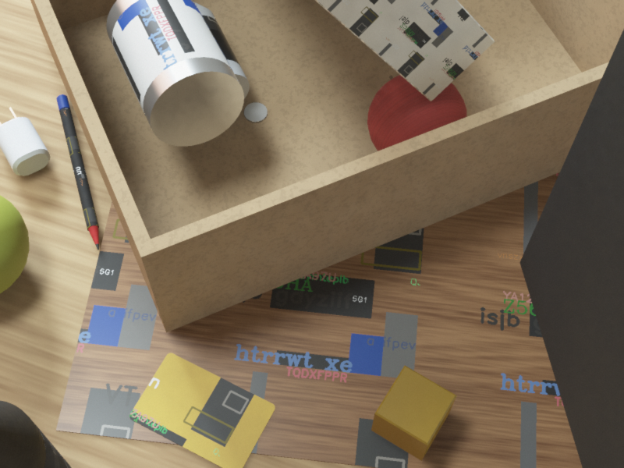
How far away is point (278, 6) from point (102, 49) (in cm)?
15.3

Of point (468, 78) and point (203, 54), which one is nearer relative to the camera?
point (203, 54)

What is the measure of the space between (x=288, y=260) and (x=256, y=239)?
0.054m

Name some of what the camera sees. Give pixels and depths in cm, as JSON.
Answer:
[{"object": "coin", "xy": [255, 112], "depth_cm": 77.1}, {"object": "charger", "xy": [23, 146], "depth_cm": 73.2}]

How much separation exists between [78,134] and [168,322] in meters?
0.189

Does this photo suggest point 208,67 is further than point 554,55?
No

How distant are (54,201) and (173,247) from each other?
0.190 metres

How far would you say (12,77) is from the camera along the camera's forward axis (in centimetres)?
79.3

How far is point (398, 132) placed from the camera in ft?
2.282

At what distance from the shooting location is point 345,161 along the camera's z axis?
752 mm

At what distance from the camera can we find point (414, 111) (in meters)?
0.689

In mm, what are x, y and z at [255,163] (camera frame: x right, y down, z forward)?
(-44, -55, 751)

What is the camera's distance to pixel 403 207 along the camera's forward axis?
0.684 metres

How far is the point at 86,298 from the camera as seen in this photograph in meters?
0.701

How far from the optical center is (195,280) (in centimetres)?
63.9

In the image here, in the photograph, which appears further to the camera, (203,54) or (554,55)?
(554,55)

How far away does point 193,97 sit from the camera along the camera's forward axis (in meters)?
0.658

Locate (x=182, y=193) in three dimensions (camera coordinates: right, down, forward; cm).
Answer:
(-9.8, -3.1, 73.8)
